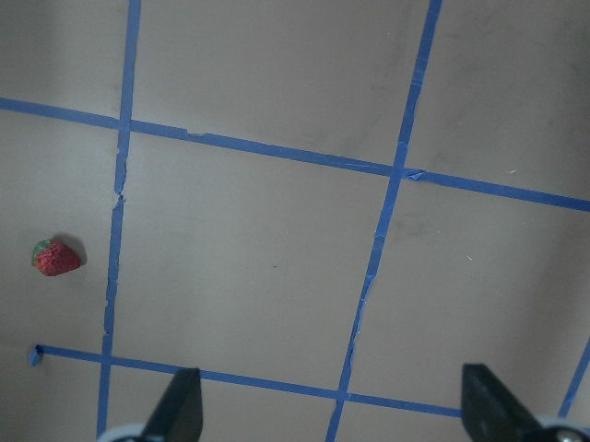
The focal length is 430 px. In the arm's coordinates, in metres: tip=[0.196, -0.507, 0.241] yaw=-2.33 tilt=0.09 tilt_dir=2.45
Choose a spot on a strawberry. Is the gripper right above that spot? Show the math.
Strawberry: at (53, 258)
Spot straight below the gripper: (310, 234)
Gap right in the picture ~ -0.227 m
Gap up in the picture ~ -0.010 m
Picture right, in the arm's axes = (cos(yaw), sin(yaw)) = (cos(-2.33), sin(-2.33)) = (-0.688, -0.725)
Picture up, in the arm's axes = (-sin(yaw), cos(yaw)) = (0.725, -0.688)
Move = gap right * picture right + gap up * picture up = -0.227 * (-0.688, -0.725) + (-0.010) * (0.725, -0.688) = (0.149, 0.171) m
New position = tip + move = (0.196, -0.507) + (0.149, 0.171) = (0.345, -0.336) m
Distance to move = sqrt(0.149**2 + 0.171**2) = 0.227 m
Lined up (within 0.02 m)? 0.227 >= 0.02, so no
